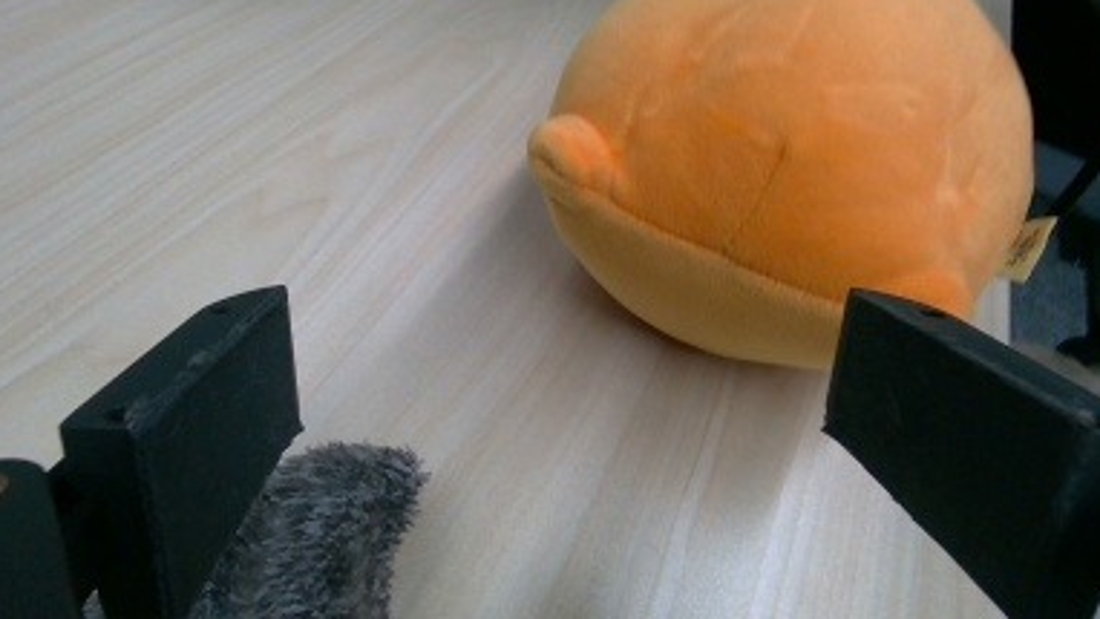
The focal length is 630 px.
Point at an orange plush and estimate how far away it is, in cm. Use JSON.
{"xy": [778, 148], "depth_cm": 13.5}
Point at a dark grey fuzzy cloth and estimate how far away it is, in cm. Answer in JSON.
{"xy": [306, 565], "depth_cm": 11.7}
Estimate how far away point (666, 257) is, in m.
0.150
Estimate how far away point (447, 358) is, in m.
0.191
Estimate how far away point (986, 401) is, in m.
0.071
